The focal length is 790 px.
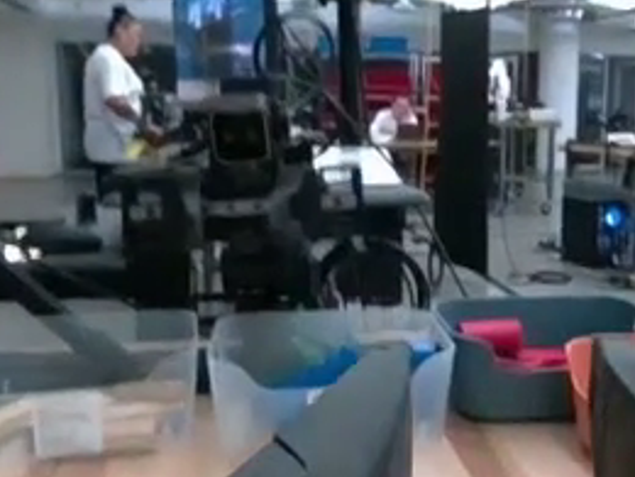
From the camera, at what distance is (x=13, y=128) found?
5303 mm

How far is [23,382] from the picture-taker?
0.746m

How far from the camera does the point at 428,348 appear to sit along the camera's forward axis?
685 millimetres

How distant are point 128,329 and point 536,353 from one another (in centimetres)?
39.4

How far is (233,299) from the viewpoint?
78.0cm

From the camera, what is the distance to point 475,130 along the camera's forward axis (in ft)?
14.147

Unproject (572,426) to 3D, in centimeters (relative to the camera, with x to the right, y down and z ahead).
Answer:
(22.3, 16.4, 66.6)

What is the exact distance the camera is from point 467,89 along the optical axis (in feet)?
14.052

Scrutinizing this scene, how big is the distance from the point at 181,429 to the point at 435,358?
0.216 metres

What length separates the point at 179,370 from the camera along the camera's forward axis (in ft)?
2.140

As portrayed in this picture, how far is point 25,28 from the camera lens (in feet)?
17.368

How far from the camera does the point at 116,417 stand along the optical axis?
0.641 metres

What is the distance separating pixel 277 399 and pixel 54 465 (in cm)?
17.6

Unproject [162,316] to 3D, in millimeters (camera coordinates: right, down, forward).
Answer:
(-140, 72, 751)

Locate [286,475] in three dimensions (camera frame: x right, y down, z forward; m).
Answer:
(-0.002, 0.021, 0.069)
